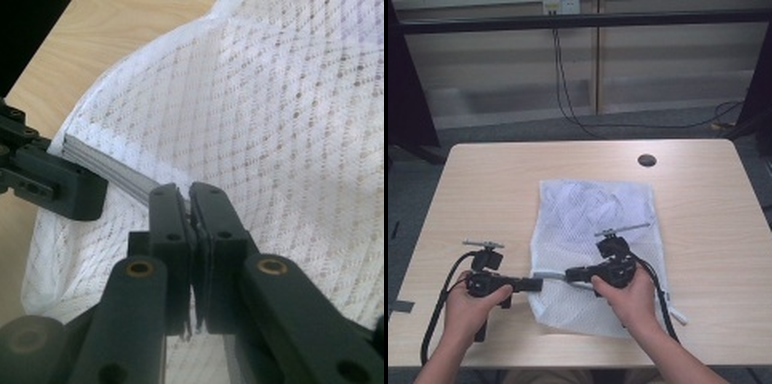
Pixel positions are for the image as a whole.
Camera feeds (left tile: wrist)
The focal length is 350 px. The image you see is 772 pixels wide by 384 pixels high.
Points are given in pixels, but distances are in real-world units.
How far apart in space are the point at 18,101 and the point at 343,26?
318mm

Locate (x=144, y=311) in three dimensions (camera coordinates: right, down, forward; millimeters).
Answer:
(-8, 19, 56)

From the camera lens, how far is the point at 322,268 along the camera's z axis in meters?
0.133

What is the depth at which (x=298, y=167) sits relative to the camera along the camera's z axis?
147 mm

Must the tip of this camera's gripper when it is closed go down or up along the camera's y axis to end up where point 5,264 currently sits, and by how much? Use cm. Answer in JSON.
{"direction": "down", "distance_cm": 4.9}

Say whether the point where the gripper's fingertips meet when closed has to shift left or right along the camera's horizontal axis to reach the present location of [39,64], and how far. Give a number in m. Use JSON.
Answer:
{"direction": "left", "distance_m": 0.159}

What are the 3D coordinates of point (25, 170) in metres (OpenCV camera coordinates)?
(-0.068, -0.009, 0.135)

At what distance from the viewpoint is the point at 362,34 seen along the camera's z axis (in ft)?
0.476

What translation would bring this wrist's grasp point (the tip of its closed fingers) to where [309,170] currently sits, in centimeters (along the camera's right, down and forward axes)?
(5.0, -1.5, 3.2)

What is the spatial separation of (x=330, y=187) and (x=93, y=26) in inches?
10.94

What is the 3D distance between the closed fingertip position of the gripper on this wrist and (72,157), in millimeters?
54

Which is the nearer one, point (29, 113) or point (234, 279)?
point (234, 279)

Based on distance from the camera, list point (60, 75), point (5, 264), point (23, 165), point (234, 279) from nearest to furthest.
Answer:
point (234, 279)
point (23, 165)
point (5, 264)
point (60, 75)

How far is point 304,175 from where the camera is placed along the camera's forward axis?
14.5cm

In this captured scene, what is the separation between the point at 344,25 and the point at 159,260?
0.135 m

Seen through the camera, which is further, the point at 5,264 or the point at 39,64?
the point at 39,64

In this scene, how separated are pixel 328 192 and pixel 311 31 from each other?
74mm

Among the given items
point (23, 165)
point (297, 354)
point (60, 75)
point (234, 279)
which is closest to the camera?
point (297, 354)

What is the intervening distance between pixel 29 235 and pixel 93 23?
209 millimetres

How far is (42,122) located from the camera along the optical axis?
0.992 ft

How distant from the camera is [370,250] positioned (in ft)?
0.416

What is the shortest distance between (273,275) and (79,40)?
32.6 cm

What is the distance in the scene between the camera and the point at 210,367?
127 millimetres

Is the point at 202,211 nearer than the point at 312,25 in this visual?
Yes

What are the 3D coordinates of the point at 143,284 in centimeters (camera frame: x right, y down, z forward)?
(-0.9, 1.7, 6.3)

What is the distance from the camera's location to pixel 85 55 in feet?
0.999

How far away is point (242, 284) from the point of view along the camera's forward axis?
71 mm
